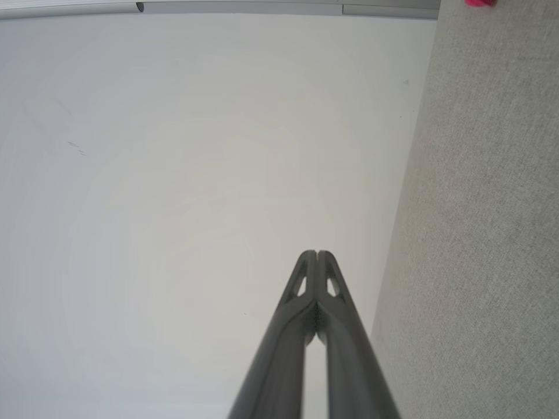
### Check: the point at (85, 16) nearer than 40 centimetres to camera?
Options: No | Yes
No

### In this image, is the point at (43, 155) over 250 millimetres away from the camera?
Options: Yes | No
Yes

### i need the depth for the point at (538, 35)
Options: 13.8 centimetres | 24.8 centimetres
13.8 centimetres

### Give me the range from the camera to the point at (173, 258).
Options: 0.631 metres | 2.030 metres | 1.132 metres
0.631 metres

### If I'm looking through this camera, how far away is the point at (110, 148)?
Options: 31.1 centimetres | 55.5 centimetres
55.5 centimetres

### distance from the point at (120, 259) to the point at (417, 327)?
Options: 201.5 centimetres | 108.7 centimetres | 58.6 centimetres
58.6 centimetres

